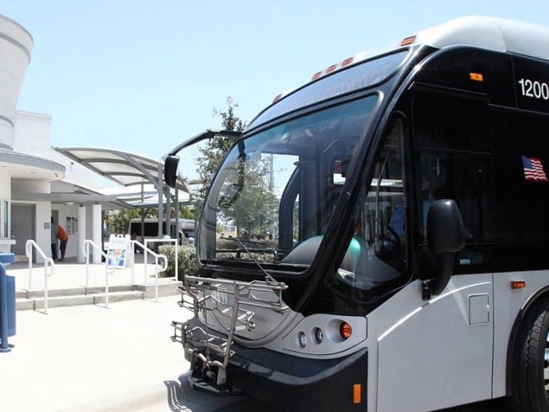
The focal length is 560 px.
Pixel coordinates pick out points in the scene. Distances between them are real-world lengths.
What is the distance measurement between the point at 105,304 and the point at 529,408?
8.36 metres

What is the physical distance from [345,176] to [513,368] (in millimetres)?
2134

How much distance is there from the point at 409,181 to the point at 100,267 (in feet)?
50.3

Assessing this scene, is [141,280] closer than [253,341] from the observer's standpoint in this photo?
No

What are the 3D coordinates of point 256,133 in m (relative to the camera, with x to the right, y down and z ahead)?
(-0.18, -0.69, 5.37)

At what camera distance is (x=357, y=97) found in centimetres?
431

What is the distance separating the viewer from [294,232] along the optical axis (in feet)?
14.7

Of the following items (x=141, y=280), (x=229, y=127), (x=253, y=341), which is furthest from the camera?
(x=229, y=127)

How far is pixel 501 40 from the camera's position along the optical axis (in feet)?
16.0

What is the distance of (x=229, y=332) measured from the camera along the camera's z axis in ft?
14.4

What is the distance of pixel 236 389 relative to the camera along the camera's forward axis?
4.81m

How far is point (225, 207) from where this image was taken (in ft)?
17.6

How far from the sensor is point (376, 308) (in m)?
3.90

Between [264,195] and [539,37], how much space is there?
2.82m

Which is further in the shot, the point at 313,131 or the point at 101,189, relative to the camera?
the point at 101,189

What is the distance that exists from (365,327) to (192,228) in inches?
1543

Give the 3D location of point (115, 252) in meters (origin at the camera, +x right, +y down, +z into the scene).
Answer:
(-4.59, 1.33, 15.90)

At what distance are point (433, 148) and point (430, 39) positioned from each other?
85cm

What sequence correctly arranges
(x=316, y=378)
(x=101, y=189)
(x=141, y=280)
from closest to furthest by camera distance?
(x=316, y=378), (x=141, y=280), (x=101, y=189)

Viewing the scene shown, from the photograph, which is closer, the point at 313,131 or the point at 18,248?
the point at 313,131

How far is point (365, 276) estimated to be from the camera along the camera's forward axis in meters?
3.93

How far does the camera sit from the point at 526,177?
488 cm

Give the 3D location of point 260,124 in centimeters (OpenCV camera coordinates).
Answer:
(-14, -78, 540)
